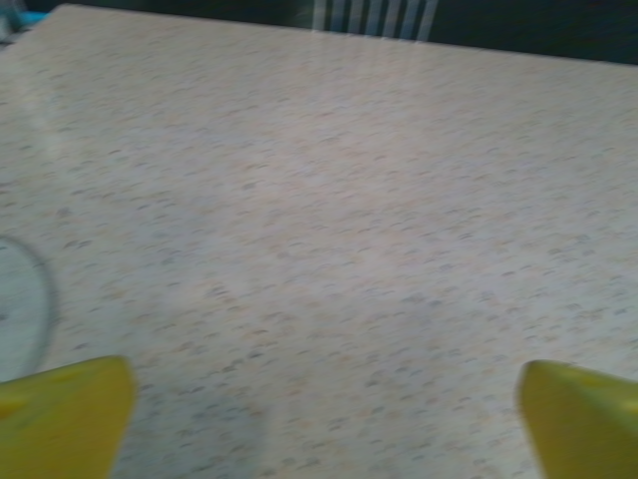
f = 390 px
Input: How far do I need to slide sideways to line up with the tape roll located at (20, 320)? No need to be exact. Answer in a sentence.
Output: Relative to the jaws, the side-to-side position of the tape roll located at (20, 320) is 13cm left.
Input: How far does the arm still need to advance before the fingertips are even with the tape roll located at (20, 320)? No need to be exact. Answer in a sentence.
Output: Ignoring sideways offset, the tape roll located at (20, 320) is ahead of the fingertips along the approach axis by 6cm.
